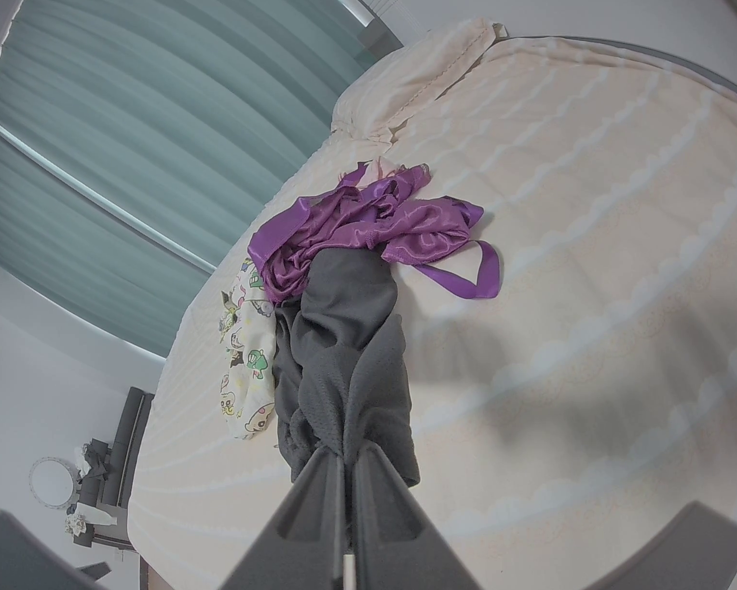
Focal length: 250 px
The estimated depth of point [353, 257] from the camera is 10.6 in.
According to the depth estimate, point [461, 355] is 7.4 in from the camera.
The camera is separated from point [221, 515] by 9.9 in.
